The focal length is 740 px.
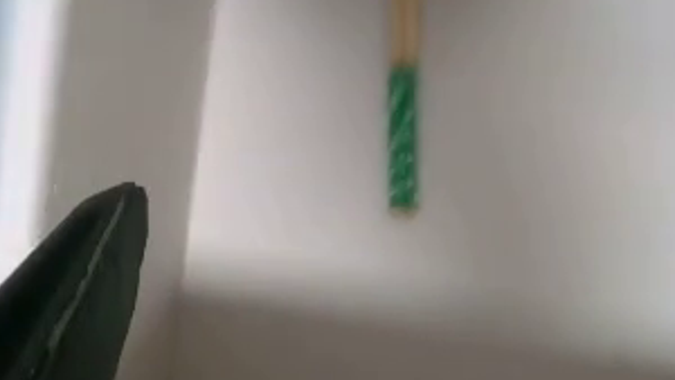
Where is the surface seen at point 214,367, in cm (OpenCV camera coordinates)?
(-6.3, 9.3, 38.1)

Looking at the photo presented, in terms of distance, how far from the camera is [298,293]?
14.95 inches

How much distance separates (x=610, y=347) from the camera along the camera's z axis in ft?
1.15

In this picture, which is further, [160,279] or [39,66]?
[160,279]

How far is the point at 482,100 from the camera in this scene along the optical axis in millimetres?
374

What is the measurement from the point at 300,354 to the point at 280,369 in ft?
0.04

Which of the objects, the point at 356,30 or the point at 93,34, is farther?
the point at 356,30

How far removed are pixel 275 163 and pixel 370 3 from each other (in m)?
0.10

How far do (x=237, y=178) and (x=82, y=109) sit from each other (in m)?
0.12

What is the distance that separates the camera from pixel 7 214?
0.26 meters

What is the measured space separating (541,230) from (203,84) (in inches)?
7.47

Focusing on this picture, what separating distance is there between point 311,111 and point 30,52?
6.14 inches

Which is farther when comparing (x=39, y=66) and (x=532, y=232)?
(x=532, y=232)

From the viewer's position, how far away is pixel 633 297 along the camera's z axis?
0.35 metres

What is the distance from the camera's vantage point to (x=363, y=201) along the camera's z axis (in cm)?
38.4

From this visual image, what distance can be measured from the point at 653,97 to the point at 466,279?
129mm

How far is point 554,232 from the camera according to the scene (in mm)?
363

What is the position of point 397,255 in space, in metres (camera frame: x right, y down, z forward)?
(0.031, 0.034, 0.378)

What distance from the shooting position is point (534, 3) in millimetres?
366

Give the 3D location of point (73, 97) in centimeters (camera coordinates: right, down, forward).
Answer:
(-9.7, -3.4, 27.7)

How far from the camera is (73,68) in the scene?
0.28 m
